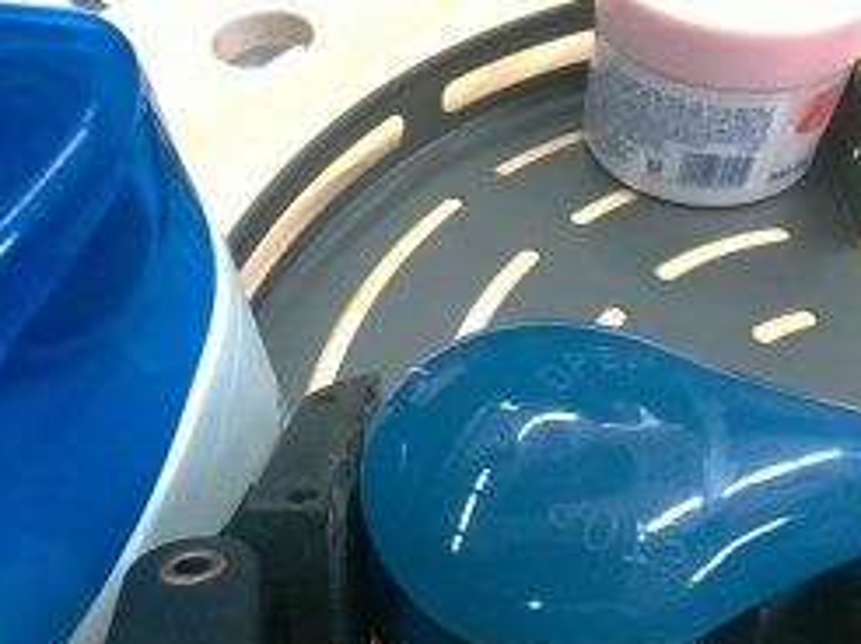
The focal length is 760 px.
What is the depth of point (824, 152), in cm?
29.4
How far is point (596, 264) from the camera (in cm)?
27.5
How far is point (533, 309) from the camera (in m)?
0.264
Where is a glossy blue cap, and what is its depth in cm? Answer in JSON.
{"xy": [610, 491], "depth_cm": 7.4}
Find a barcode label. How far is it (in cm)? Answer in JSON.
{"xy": [708, 169], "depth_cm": 27.2}
